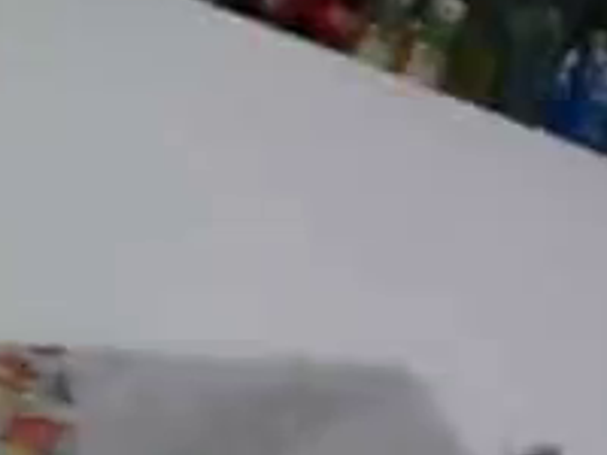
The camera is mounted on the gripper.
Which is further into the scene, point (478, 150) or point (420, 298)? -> point (478, 150)
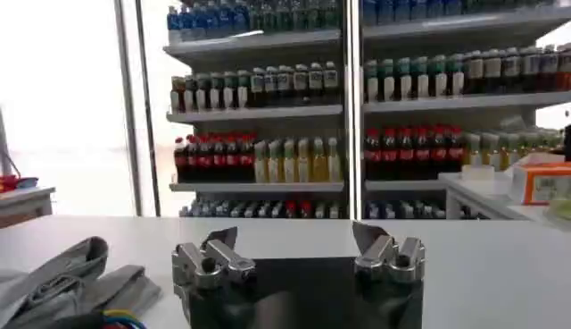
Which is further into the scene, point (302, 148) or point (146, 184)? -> point (146, 184)
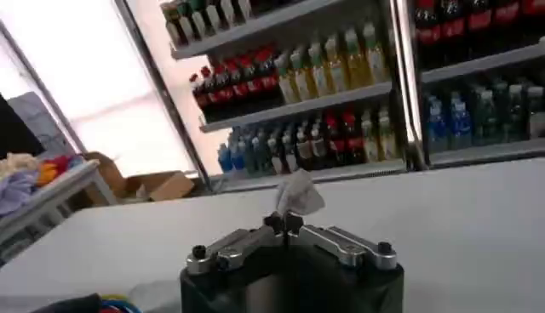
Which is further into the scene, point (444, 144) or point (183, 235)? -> point (444, 144)
